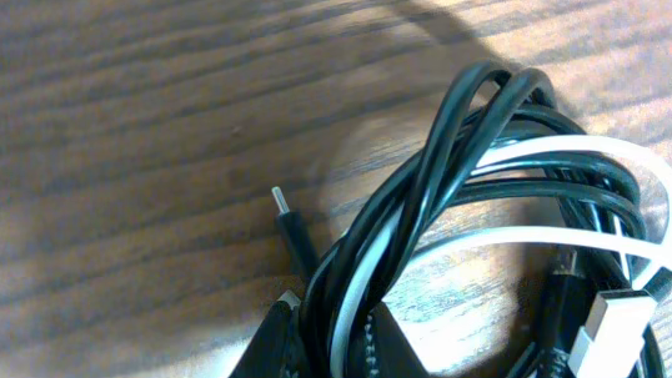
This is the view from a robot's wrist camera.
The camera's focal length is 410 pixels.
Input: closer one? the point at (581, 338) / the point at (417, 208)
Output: point at (417, 208)
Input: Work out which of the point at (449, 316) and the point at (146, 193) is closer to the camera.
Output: point at (146, 193)
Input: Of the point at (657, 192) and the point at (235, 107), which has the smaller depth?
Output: point at (235, 107)
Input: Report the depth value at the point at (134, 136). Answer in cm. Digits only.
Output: 9.7
